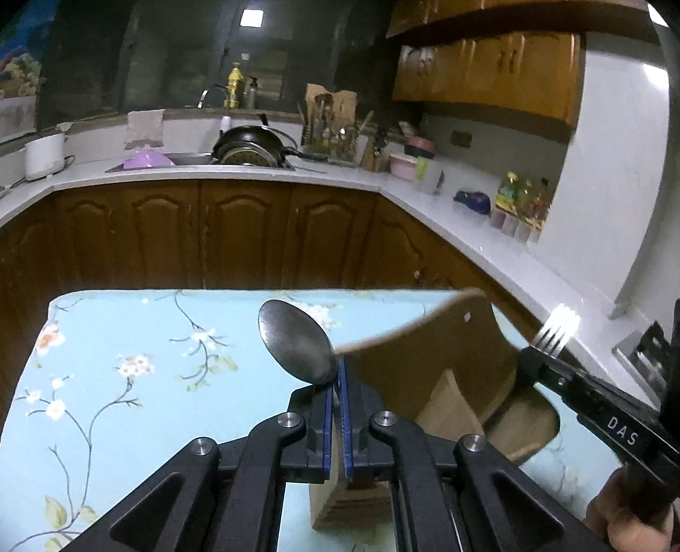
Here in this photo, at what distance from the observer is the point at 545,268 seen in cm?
78.4

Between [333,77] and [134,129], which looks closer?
[134,129]

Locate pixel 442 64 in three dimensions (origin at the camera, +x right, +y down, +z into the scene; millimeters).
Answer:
(551, -1132, 1184)

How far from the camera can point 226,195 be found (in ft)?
3.41

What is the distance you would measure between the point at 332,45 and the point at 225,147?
102.5 cm

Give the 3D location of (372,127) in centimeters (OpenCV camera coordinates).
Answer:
(21.8, -97.8, 173.8)

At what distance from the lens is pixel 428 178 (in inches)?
54.16

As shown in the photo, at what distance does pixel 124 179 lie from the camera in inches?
34.09

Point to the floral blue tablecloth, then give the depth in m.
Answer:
(123, 391), 0.233 m

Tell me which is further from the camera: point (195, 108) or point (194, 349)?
point (195, 108)

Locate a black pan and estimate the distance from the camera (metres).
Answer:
[253, 146], 1.121 metres

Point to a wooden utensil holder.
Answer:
(451, 381)

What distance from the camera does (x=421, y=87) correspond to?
138.7 cm

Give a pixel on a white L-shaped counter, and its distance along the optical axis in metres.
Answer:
(239, 176), 1.010 metres

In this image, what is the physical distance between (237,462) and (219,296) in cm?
38.8

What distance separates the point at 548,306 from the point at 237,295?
0.63 metres

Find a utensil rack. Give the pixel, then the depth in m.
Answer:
(331, 132), 1.497 m

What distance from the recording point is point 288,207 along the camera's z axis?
114.2cm

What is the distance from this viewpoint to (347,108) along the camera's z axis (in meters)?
1.46

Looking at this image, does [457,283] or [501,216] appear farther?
[501,216]

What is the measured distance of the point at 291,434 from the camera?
0.235ft

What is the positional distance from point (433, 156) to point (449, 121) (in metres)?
0.26

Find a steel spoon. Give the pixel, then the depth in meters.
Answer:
(295, 342), 0.100 meters
